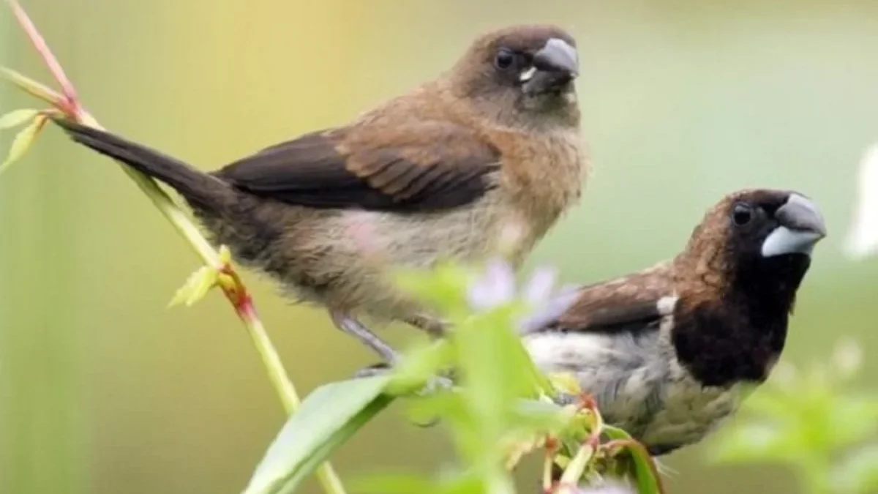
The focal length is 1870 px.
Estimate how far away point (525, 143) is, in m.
0.391
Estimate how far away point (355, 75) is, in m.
0.487
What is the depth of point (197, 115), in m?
0.496
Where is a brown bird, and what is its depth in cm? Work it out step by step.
Pixel: (399, 179)
Endpoints: (214, 236), (579, 126)
Size in the image = √((579 − 214)² + (236 − 126)²) = 381 px
Physical size ≈ 7.6 cm
Depth = focal length × physical size ÷ size in the image = 1870 × 7.6 ÷ 381 = 37.3 cm
